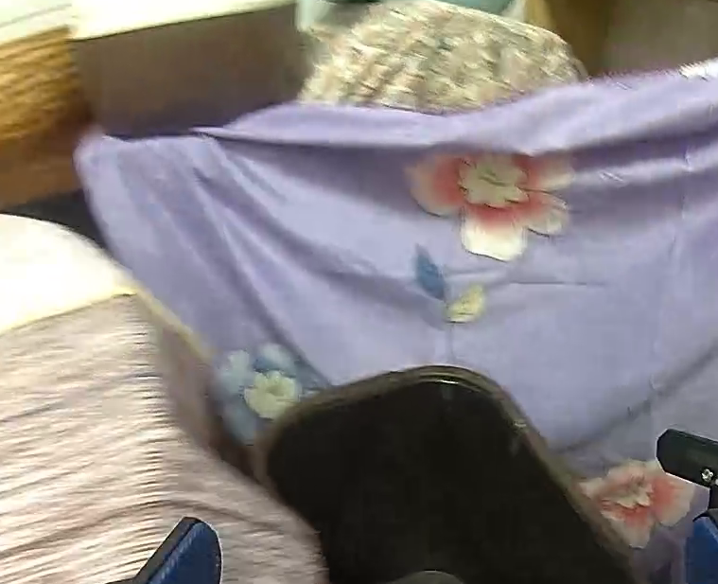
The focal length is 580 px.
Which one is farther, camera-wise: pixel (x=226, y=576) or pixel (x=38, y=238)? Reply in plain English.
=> Probably pixel (x=38, y=238).
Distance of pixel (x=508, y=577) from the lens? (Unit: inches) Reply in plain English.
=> Depth: 19.4 inches.
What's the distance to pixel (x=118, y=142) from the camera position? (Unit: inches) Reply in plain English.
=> The depth is 22.8 inches.
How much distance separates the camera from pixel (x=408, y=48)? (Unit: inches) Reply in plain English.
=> Roughly 23.2 inches from the viewpoint.
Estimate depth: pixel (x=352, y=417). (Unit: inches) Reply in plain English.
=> It's roughly 18.8 inches from the lens.
